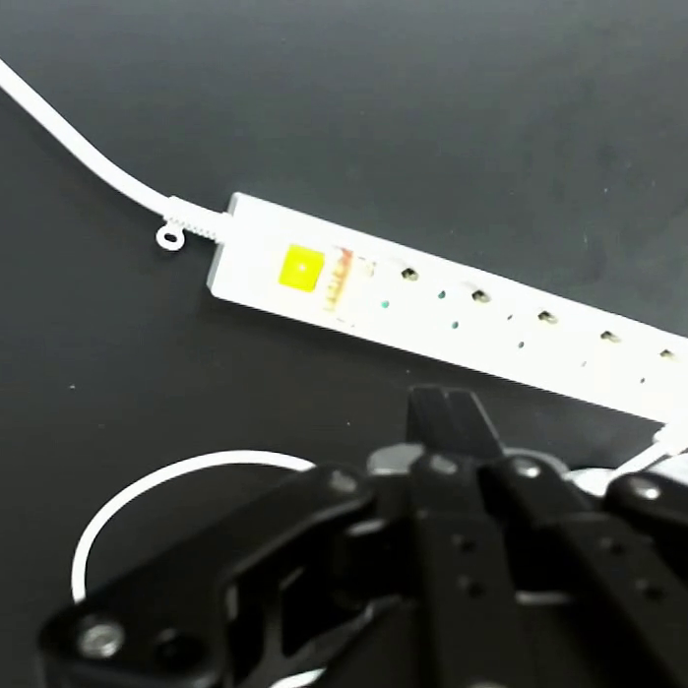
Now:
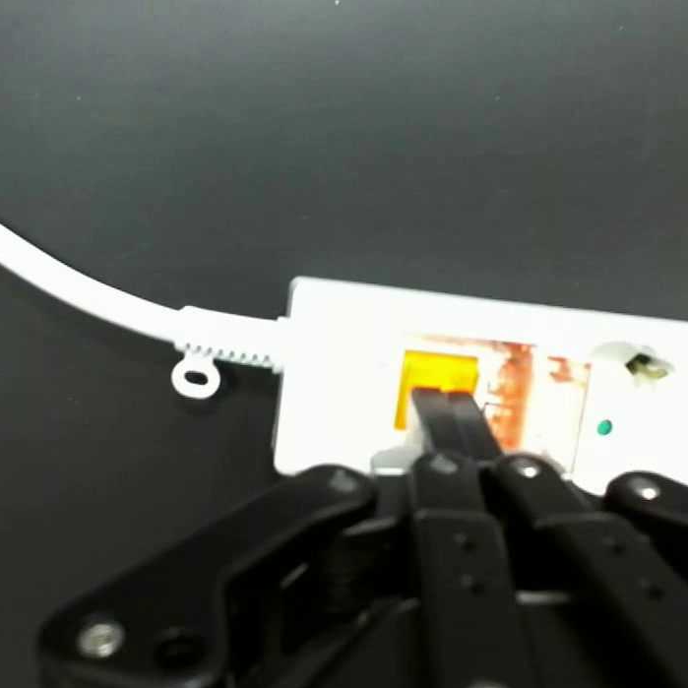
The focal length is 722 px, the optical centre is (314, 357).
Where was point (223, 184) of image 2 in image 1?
[203, 129]
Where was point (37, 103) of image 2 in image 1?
[102, 58]
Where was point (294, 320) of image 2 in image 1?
[234, 218]
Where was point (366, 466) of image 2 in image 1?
[262, 305]
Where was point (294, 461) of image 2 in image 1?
[221, 292]
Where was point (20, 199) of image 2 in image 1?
[81, 112]
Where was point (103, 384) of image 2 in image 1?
[111, 232]
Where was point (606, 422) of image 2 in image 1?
[386, 302]
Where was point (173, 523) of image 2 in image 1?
[139, 321]
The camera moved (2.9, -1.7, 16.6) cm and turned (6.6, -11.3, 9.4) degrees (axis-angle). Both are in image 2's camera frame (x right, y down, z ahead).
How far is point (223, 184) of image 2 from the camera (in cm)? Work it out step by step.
Match in image 1: (203, 129)
Lens distortion: small
Corrected for the turn = (203, 129) rotated by (-6.6, 11.3, -9.4) degrees = (319, 229)
Disparity in x = 319 − 223 = 96 px
Pixels from centre = 319 − 314 = 5 px
Depth = (focal length × move right − pixels from centre × move ahead) / disparity = (722 × 2.9 − 5 × 16.6) / 96 = (2093.8 − 83) / 96 = 2010.8 / 96 = 20.9 cm
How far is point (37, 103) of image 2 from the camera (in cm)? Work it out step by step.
Match in image 1: (102, 58)
Lens distortion: small
Corrected for the turn = (102, 58) rotated by (-6.6, 11.3, -9.4) degrees = (219, 185)
Disparity in x = 219 − 37 = 182 px
Pixels from centre = 219 − 314 = -95 px
Depth = (focal length × move right − pixels from centre × move ahead) / disparity = (722 × 2.9 − (-95) × 16.6) / 182 = (2093.8 − (-1577)) / 182 = 3670.8 / 182 = 20.2 cm
